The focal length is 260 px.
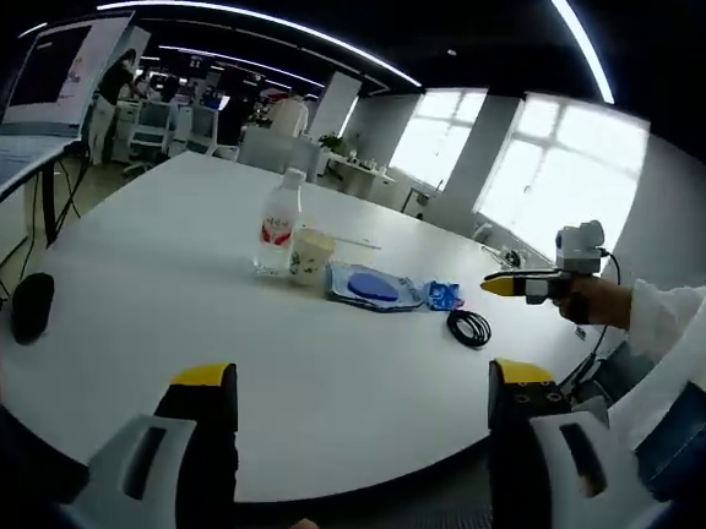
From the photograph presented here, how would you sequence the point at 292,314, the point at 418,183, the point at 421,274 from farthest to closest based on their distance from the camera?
the point at 418,183
the point at 421,274
the point at 292,314

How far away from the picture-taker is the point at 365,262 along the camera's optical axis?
2.056 feet

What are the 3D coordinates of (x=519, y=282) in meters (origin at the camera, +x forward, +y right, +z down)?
(0.296, 0.222, 0.026)

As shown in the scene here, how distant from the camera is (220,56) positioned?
3.798 m

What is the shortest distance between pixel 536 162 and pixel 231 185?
2.873 m

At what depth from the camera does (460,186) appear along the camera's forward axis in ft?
10.041

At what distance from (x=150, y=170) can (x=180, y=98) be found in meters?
3.010

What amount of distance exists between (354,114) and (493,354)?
24.065 feet

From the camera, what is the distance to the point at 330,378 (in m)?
0.285

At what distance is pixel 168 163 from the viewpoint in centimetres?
68.8

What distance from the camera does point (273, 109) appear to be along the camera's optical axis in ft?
7.958

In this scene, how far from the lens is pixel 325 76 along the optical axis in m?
5.149

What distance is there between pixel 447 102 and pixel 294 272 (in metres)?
4.473

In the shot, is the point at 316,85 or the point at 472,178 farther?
the point at 316,85

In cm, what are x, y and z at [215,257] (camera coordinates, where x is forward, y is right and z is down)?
(39.3, -23.3, -0.9)

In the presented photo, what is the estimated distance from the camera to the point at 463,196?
299.3 centimetres

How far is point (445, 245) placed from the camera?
46.15 inches

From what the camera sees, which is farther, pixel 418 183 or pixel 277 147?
pixel 418 183

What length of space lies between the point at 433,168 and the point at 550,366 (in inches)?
145.72

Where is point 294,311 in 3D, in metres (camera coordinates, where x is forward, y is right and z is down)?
(0.368, -0.085, 0.069)

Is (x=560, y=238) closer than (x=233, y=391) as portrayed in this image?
No

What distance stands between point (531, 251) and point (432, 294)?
2175mm

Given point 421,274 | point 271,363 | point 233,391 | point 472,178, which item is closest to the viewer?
point 233,391
